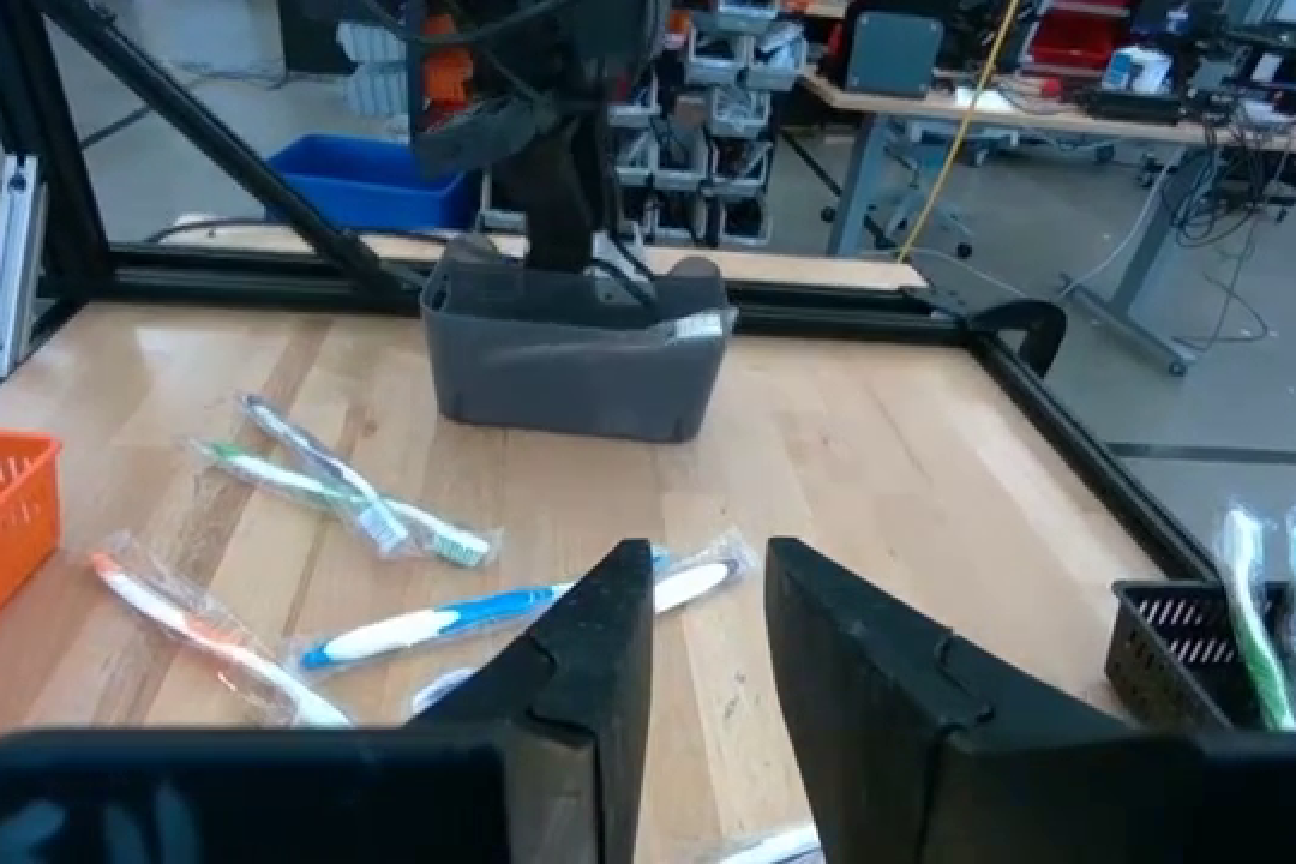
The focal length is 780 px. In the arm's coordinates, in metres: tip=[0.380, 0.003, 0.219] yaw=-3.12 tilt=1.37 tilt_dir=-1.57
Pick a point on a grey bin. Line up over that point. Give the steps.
Grey bin: pixel (574, 349)
Where the gripper would land: below the picture
Gap right in the picture ≈ -0.034 m
Gap up in the picture ≈ 0.351 m
Picture right, in the arm's axes = (cos(yaw), sin(yaw)) = (cos(-3.12), sin(-3.12)) = (-1.000, -0.022)
Picture up, in the arm's axes = (-sin(yaw), cos(yaw)) = (0.022, -1.000)
Move = gap right × picture right + gap up × picture up = -0.034 × (-1.000, -0.022) + 0.351 × (0.022, -1.000) = (0.042, -0.350) m
Target = tip + move = (0.380, 0.003) + (0.042, -0.350) = (0.422, -0.347) m
Length of the move = √(0.042² + (-0.350)²) = 0.353 m
Lined up to begin with (within 0.02 m)? 0.353 ≥ 0.02, so no
